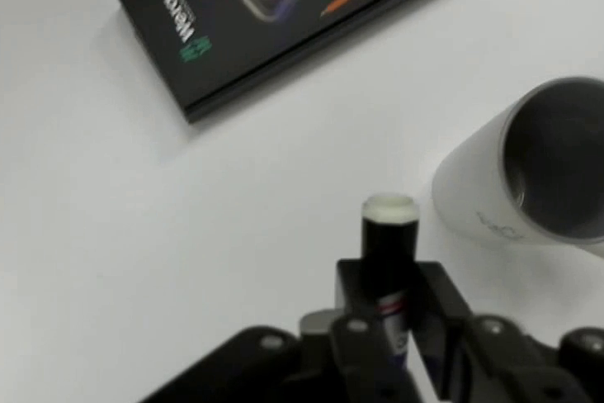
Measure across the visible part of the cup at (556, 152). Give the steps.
True size: about 8.5 cm
Edge pixels: (541, 242), (569, 77)
Size in pixels = sqrt((569 - 541)^2 + (242 - 77)^2) = 167 px
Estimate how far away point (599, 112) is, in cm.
32.2
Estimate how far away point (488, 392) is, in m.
0.112
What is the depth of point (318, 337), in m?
0.133
